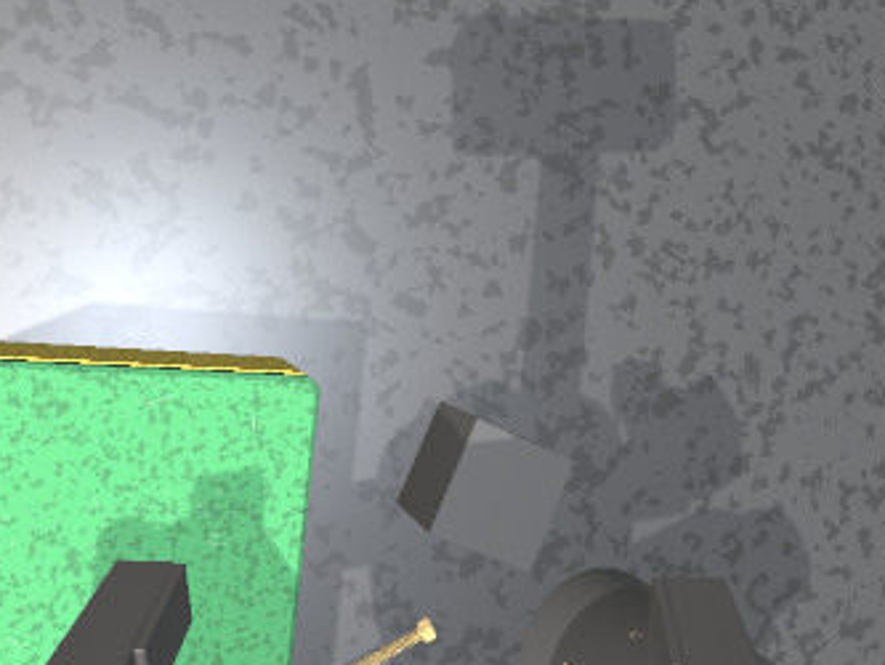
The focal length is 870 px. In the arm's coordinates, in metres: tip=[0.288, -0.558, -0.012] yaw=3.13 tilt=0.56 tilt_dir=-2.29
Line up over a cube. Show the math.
Cube: pixel (485, 488)
Spot straight below the gripper: (316, 473)
Error right in the image: about 0.031 m
Error up in the image: about 0.000 m
Image right, in the arm's axes = (cos(yaw), sin(yaw)) = (cos(3.13), sin(3.13)) = (-1.000, 0.012)
Image up, in the arm's axes = (-sin(yaw), cos(yaw)) = (-0.012, -1.000)
Move = error right * image right + error up * image up = 0.031 * (-1.000, 0.012) + 0.000 * (-0.012, -1.000) = (-0.031, 0.000) m
New position = tip + move = (0.288, -0.558) + (-0.031, 0.000) = (0.257, -0.558) m
Distance to move = sqrt((-0.031)^2 + 0.000^2) = 0.031 m
Lined up before the move (within 0.02 m)? 0.031 >= 0.02, so no
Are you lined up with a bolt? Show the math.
Bolt: pixel (386, 653)
Spot straight below the gripper: (316, 473)
Error right in the image: about 0.016 m
Error up in the image: about -0.040 m
Image right, in the arm's axes = (cos(yaw), sin(yaw)) = (cos(3.13), sin(3.13)) = (-1.000, 0.012)
Image up, in the arm's axes = (-sin(yaw), cos(yaw)) = (-0.012, -1.000)
Move = error right * image right + error up * image up = 0.016 * (-1.000, 0.012) + (-0.040) * (-0.012, -1.000) = (-0.016, 0.040) m
New position = tip + move = (0.288, -0.558) + (-0.016, 0.040) = (0.272, -0.518) m
Distance to move = sqrt((-0.016)^2 + 0.040^2) = 0.043 m
Lined up (within 0.02 m)? 0.043 >= 0.02, so no
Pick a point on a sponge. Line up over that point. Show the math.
Sponge: pixel (102, 496)
Spot straight below the gripper: (316, 473)
Error right in the image: about -0.044 m
Error up in the image: about 0.007 m, after correcting for the viewing angle (in raw pixels, the point is below the landing spot)
Image right, in the arm's axes = (cos(yaw), sin(yaw)) = (cos(3.13), sin(3.13)) = (-1.000, 0.012)
Image up, in the arm's axes = (-sin(yaw), cos(yaw)) = (-0.012, -1.000)
Move = error right * image right + error up * image up = -0.044 * (-1.000, 0.012) + 0.007 * (-0.012, -1.000) = (0.044, -0.008) m
New position = tip + move = (0.288, -0.558) + (0.044, -0.008) = (0.332, -0.566) m
Distance to move = sqrt(0.044^2 + (-0.008)^2) = 0.045 m
Lined up before the move (within 0.02 m)? 0.045 >= 0.02, so no
